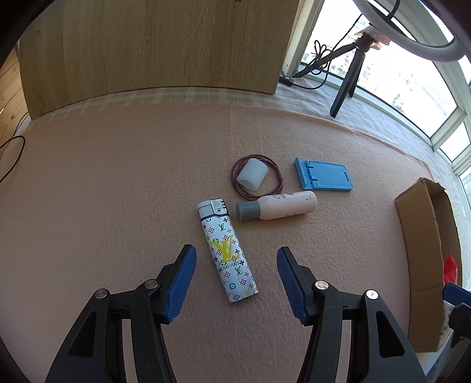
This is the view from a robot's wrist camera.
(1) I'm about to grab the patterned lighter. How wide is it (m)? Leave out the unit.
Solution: 0.022
